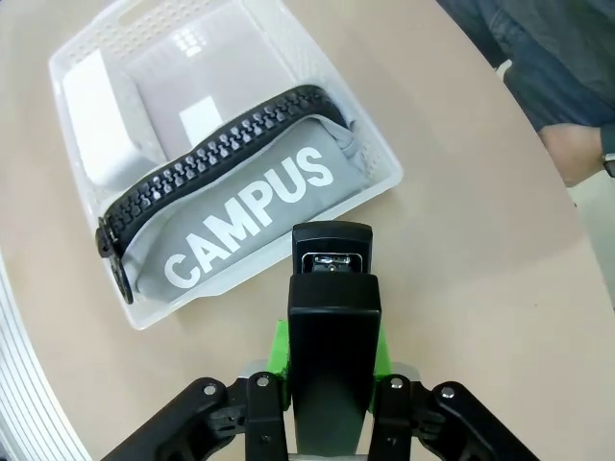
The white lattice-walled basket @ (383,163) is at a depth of 222 millimetres.
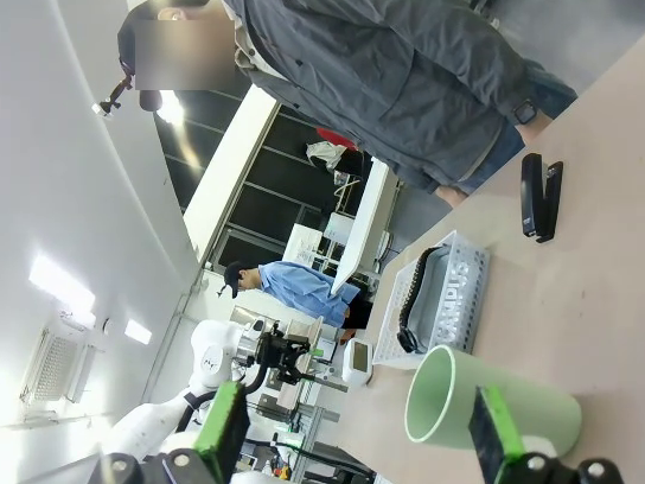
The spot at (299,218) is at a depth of 6298 millimetres.
